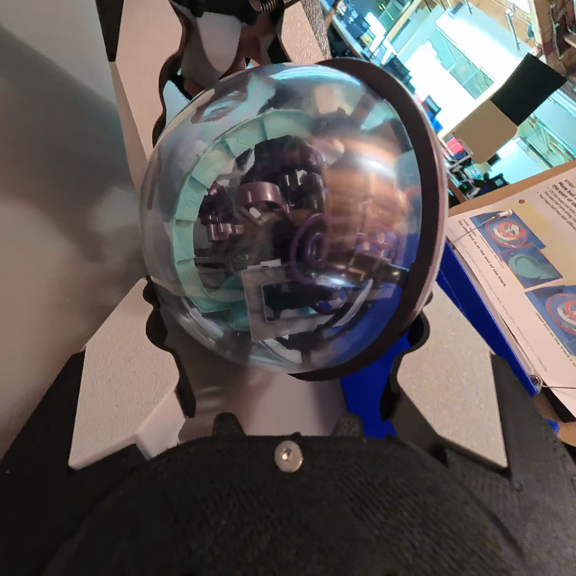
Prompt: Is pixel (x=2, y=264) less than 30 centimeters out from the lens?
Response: yes

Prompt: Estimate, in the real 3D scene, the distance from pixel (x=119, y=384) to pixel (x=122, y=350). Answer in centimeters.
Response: 1.4 centimeters or so.

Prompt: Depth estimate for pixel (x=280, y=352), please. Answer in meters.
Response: Approximately 0.107 meters.

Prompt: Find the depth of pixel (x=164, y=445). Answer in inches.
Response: The camera is 2.5 inches from pixel (x=164, y=445).

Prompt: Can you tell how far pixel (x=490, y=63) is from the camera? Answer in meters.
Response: 4.436 meters from the camera.

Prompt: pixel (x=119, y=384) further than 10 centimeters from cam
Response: no

